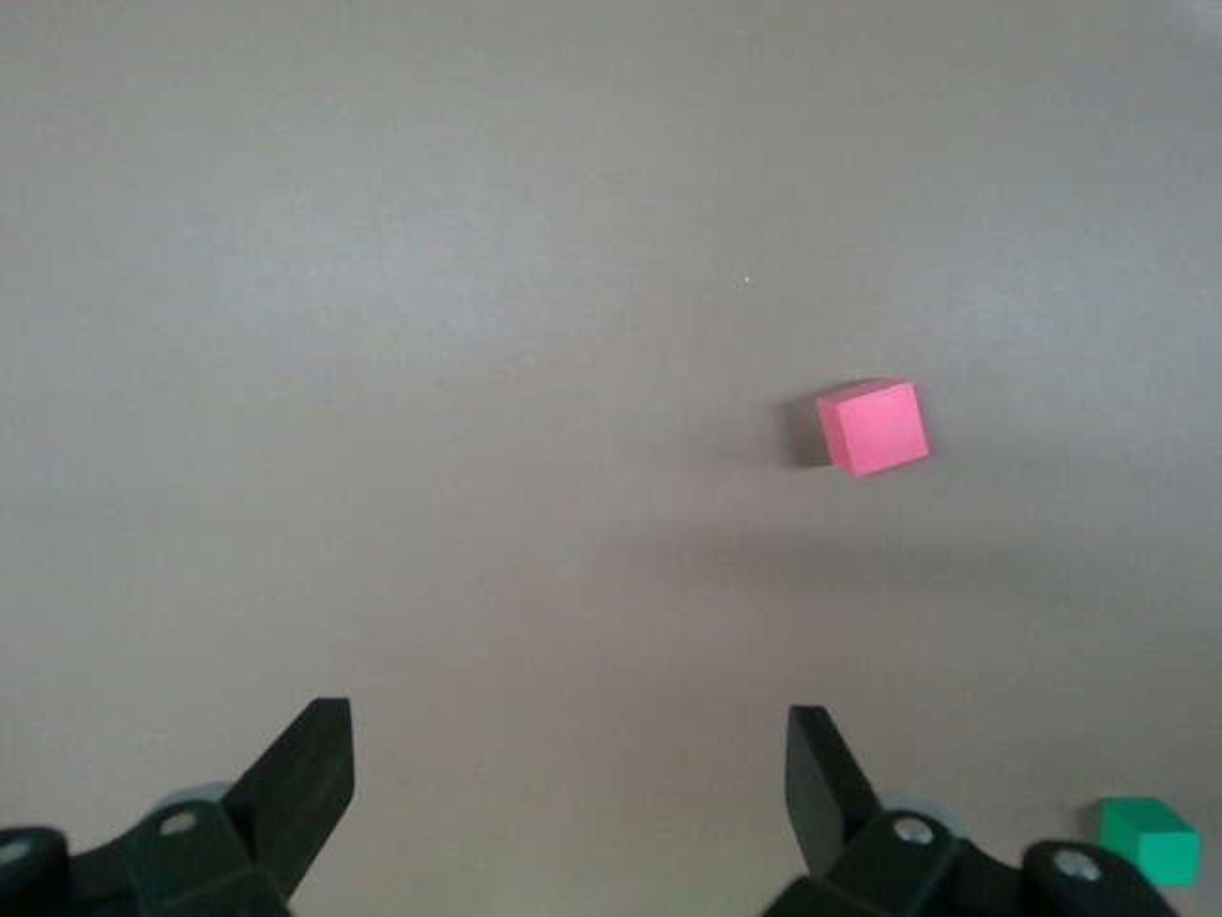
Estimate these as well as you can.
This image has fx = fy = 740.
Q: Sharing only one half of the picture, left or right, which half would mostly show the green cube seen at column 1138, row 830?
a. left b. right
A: b
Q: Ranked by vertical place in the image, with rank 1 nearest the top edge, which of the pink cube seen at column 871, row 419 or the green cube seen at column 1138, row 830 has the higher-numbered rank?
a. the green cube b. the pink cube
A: a
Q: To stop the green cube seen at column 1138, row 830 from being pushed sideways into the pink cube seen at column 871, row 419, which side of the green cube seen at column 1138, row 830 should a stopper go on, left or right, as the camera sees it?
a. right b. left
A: b
